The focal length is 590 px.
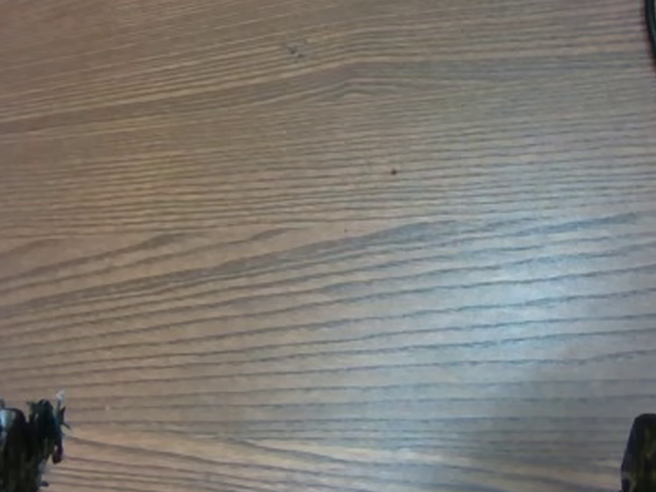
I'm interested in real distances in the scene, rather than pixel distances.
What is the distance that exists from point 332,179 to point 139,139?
14.3cm

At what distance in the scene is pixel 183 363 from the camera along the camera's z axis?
35.4cm

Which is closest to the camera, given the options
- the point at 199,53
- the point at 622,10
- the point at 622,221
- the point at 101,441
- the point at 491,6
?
the point at 622,221

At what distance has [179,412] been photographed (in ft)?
1.145

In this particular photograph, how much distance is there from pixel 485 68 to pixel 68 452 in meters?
0.339

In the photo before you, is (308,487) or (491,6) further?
(491,6)

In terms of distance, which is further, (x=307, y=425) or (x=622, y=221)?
(x=307, y=425)

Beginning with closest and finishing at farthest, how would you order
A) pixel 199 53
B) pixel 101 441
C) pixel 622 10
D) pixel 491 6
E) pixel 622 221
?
pixel 622 221 < pixel 622 10 < pixel 491 6 < pixel 101 441 < pixel 199 53

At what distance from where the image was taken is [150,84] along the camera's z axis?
1.329 ft

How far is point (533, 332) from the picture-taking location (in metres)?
0.297

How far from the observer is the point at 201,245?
36.7 centimetres

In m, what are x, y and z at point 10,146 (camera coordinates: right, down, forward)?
(-0.233, -0.073, 0.434)

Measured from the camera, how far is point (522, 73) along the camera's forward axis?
0.325 metres

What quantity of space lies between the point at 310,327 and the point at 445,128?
136 millimetres

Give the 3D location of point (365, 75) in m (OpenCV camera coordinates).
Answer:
(0.023, -0.103, 0.355)

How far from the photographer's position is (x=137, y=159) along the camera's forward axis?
39.6 centimetres

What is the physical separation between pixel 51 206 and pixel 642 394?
0.376 metres

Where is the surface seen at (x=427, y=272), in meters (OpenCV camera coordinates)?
(0.054, 0.014, 0.320)

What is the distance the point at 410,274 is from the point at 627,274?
10.8cm

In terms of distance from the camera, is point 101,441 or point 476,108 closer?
point 476,108

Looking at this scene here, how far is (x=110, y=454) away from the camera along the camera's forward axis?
0.357m

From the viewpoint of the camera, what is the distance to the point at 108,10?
0.432 meters

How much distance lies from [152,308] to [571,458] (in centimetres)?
24.8
